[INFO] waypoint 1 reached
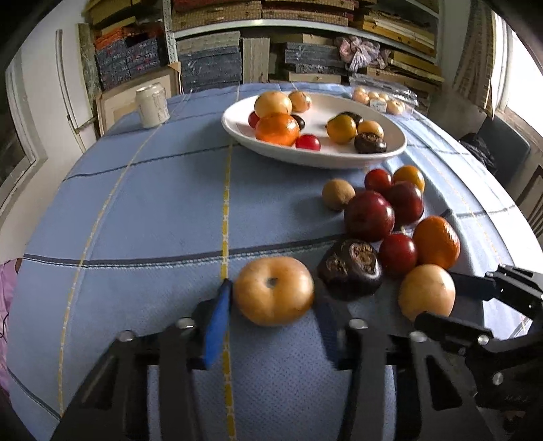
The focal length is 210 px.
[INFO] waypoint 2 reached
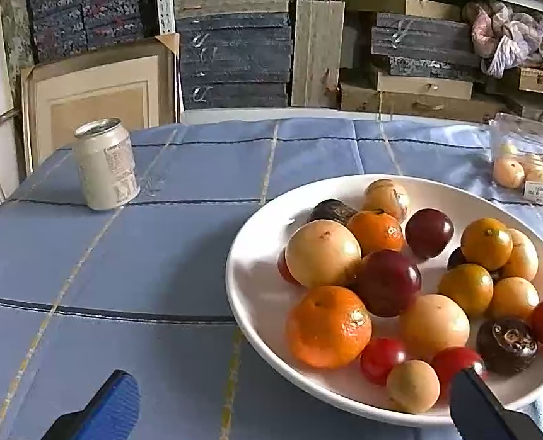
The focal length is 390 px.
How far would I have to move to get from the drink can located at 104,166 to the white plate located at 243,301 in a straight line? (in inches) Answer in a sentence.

The drink can located at 104,166 and the white plate located at 243,301 are 9.1 inches apart.

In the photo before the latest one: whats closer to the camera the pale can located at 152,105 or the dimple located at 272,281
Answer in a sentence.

Measured from the camera, the closer of the pale can located at 152,105 and the dimple located at 272,281 is the dimple.

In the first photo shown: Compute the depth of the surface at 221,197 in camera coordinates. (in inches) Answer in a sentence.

The estimated depth of the surface at 221,197 from the camera is 7.5 inches.

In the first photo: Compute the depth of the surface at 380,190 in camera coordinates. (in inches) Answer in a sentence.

Relative to the camera, the surface at 380,190 sits at a depth of 6.8 inches.

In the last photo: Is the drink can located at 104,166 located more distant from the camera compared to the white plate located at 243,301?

Yep.

